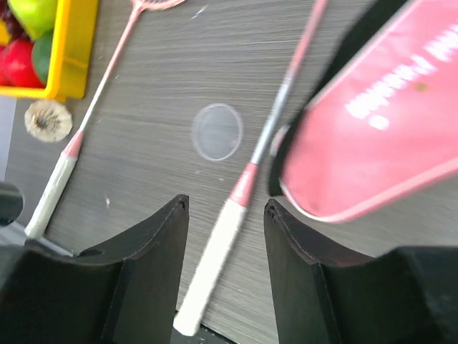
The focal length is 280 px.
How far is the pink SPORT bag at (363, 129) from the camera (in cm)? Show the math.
True span: about 17.8 cm
Edges: (363, 14), (363, 213)
Span in pixels = 213 - 14 = 199 px
Depth = focal length * true span / span in pixels = 280 * 17.8 / 199 = 25.0 cm
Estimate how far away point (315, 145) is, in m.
0.25
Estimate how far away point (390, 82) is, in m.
0.23
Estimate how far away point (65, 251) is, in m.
0.46
